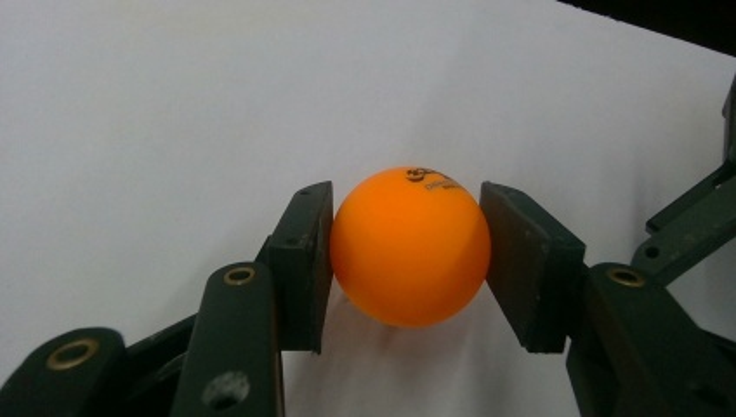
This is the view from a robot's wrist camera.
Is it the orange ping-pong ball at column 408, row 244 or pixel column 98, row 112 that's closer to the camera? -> The orange ping-pong ball at column 408, row 244 is the nearer one.
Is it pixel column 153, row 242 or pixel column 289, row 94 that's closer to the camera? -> Pixel column 153, row 242 is the nearer one.
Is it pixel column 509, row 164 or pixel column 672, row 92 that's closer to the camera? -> Pixel column 509, row 164 is the nearer one.
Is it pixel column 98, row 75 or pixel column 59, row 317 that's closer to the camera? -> Pixel column 59, row 317 is the nearer one.
